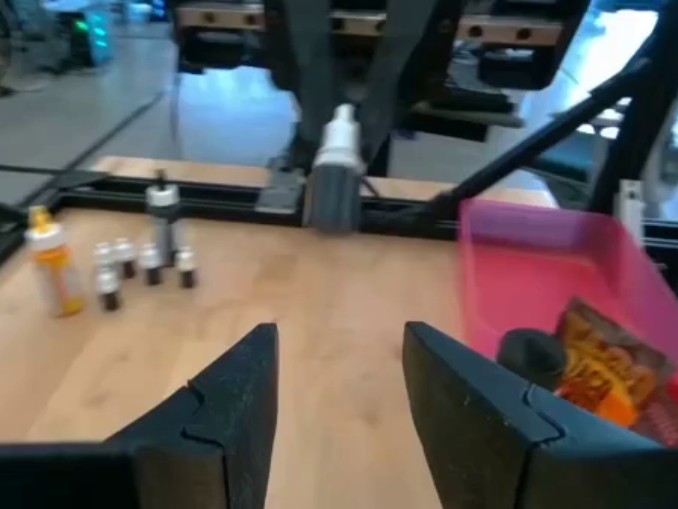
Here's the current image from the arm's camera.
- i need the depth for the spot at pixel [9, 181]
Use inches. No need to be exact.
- 95 in
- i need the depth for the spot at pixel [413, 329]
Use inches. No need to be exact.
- 4 in
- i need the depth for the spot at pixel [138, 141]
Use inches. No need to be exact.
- 115 in
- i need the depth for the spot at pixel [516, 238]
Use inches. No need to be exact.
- 26 in
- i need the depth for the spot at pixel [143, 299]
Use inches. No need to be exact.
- 20 in
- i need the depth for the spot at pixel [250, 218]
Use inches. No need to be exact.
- 26 in
